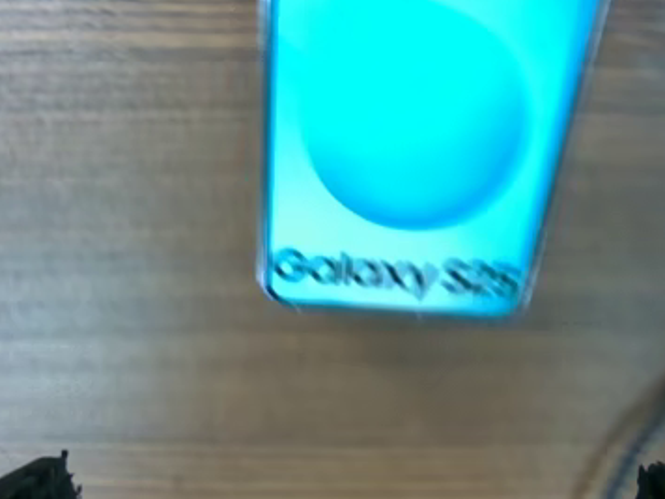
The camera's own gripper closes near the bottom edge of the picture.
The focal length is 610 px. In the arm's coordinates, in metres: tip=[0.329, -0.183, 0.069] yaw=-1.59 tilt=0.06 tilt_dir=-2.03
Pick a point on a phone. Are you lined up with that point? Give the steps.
Phone: pixel (432, 34)
Where the gripper would land: (351, 284)
Gap right in the image ≈ 0.018 m
Gap up in the image ≈ 0.060 m
Image right, in the arm's axes = (cos(yaw), sin(yaw)) = (cos(-1.59), sin(-1.59)) = (-0.019, -1.000)
Image up, in the arm's axes = (-sin(yaw), cos(yaw)) = (1.000, -0.019)
Move = gap right · image right + gap up · image up = 0.018 · (-0.019, -1.000) + 0.060 · (1.000, -0.019) = (0.060, -0.019) m
Goal = tip + move = (0.329, -0.183) + (0.060, -0.019) = (0.389, -0.202) m
Length of the move = √(0.060² + (-0.019)²) = 0.063 m
Lined up (within 0.02 m)? 0.063 ≥ 0.02, so no
